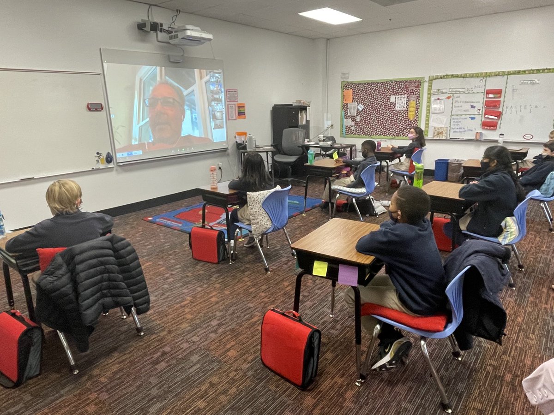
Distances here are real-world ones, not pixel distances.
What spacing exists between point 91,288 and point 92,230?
44cm

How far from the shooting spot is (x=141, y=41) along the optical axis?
5.09 m

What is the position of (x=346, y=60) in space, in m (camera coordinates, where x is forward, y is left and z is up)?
(8.08, -1.58, 3.32)

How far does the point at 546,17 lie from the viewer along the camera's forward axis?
5.83 meters

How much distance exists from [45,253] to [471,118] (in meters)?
7.17

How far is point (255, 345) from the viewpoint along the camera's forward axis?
7.70 feet

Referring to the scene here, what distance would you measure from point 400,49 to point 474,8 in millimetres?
1604

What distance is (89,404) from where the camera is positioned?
1901mm

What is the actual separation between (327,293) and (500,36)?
604 cm

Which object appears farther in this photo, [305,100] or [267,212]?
[305,100]

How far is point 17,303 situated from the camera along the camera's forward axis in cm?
292

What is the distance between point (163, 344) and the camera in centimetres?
238

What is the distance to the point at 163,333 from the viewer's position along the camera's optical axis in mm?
2506

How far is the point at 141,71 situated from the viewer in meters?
5.12

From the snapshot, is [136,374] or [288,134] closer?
[136,374]

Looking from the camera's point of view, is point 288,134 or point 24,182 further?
point 288,134

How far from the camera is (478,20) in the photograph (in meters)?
6.38

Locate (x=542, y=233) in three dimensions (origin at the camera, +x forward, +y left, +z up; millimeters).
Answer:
(4180, -3092, -299)

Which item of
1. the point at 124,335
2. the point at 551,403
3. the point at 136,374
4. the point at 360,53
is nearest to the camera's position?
the point at 551,403

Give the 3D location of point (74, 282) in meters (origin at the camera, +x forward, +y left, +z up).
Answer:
(1.93, 1.09, -0.40)

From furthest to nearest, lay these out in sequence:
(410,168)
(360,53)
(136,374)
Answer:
(360,53) > (410,168) > (136,374)

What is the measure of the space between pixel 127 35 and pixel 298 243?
174 inches

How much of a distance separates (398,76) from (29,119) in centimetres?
655
